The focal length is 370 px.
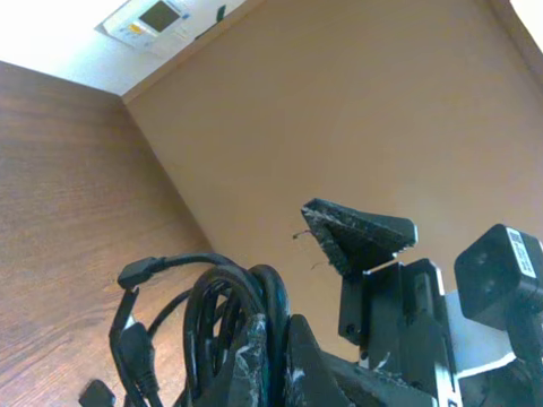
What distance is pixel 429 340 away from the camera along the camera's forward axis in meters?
0.200

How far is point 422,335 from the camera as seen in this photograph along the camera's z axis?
0.673 feet

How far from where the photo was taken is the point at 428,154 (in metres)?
0.766

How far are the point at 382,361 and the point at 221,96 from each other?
0.745m

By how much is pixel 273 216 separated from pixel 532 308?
694mm

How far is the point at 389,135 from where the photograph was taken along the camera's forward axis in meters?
0.781

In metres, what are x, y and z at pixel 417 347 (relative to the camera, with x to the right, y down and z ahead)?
(0.082, 0.081, 0.202)

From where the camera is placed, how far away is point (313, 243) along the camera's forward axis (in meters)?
0.834

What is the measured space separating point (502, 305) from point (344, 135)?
0.659m

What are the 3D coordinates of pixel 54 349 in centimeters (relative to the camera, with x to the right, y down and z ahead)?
(-23.4, 15.8, 40.1)

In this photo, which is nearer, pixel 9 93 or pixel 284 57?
pixel 9 93

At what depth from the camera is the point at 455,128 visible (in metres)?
0.750

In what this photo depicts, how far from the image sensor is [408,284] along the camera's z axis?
249 mm

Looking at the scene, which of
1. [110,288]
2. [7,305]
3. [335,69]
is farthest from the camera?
[335,69]

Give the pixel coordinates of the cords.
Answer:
(218,329)

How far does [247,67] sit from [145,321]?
0.581 m

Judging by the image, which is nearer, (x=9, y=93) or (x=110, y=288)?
(x=110, y=288)

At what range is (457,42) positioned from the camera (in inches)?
28.90
